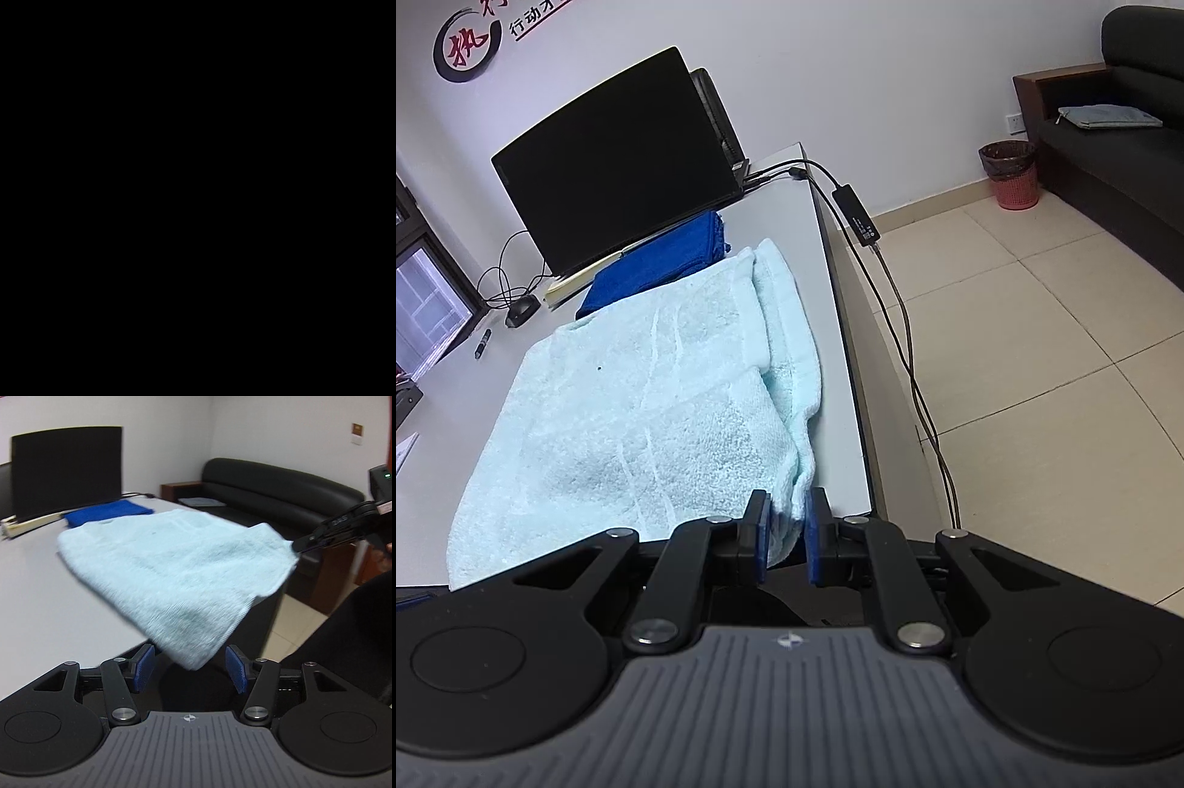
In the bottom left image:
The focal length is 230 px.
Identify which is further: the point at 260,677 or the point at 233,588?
the point at 233,588

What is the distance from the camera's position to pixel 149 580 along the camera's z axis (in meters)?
0.234

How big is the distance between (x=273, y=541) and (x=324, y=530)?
80mm

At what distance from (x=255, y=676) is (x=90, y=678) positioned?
7.2 centimetres

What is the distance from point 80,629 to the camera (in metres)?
0.184

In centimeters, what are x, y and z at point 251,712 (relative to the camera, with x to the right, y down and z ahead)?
(1.6, 3.6, 5.9)

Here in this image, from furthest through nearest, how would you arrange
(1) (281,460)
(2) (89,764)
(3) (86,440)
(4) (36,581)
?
(1) (281,460), (3) (86,440), (4) (36,581), (2) (89,764)

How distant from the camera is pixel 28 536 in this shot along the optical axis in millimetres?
390

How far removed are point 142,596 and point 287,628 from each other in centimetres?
127.5

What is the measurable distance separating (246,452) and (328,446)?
2.934 ft

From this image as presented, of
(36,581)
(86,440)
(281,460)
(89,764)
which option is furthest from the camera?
(281,460)

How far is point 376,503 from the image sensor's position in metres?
0.197

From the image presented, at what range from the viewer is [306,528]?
1.567 m

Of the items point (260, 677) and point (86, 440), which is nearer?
point (260, 677)

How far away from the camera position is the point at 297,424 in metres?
1.517

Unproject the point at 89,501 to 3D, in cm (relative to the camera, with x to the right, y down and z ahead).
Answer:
(-27.8, -23.9, 51.3)

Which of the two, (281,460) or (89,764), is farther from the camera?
(281,460)

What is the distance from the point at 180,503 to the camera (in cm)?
204.3

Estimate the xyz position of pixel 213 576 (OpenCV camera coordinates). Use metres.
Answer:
(0.018, -0.017, 0.242)

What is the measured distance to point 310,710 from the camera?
5.7 cm

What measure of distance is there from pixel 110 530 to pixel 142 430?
1.974m

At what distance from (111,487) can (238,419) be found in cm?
218.5

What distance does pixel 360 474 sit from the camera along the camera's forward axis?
4.369 feet
